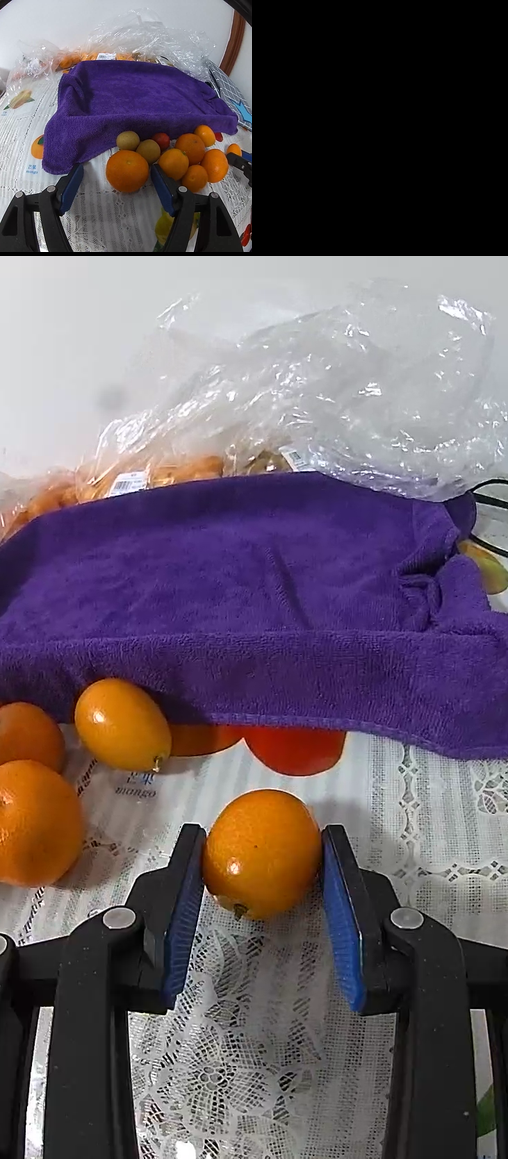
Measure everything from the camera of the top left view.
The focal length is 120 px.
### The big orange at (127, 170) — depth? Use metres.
0.092 metres

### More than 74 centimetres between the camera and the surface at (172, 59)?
nope

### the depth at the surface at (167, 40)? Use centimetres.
30.4 centimetres

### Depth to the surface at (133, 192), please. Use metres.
0.106 metres

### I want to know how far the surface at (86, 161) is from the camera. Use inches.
4.7 inches

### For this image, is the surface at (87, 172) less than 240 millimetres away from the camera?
yep

